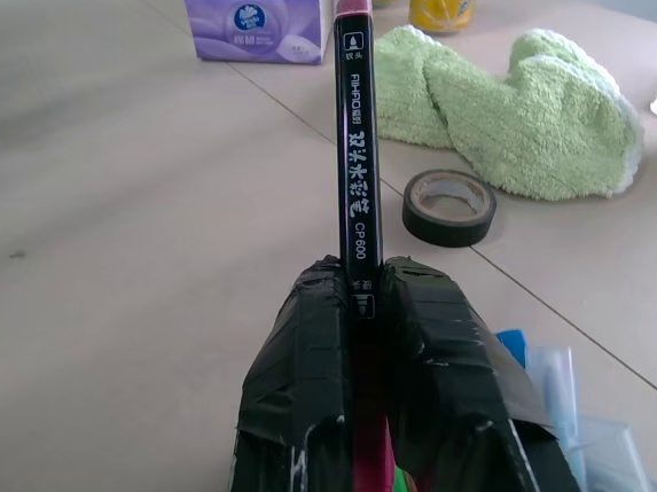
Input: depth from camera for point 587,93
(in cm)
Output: About 28.2 cm.
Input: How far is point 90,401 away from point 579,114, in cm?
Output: About 31.2 cm.
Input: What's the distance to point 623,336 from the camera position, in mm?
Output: About 211 mm.
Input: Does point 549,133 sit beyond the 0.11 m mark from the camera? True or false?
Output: True.
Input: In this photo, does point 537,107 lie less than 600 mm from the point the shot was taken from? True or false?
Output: True.
